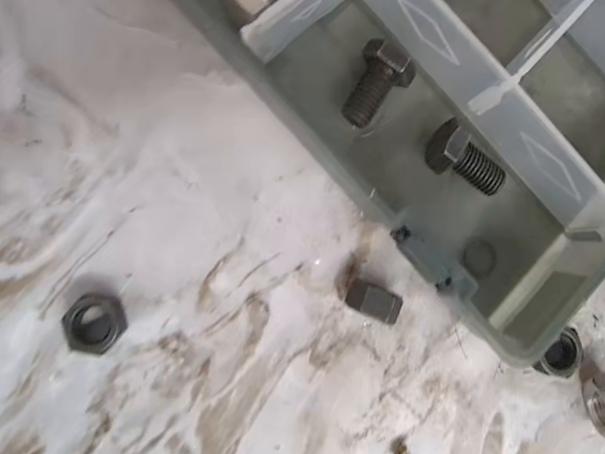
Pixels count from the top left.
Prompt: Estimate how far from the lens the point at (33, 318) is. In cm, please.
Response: 26.8 centimeters

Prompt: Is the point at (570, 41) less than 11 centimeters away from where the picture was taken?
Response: no

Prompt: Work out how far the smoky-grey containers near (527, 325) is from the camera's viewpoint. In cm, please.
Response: 24.6 centimeters

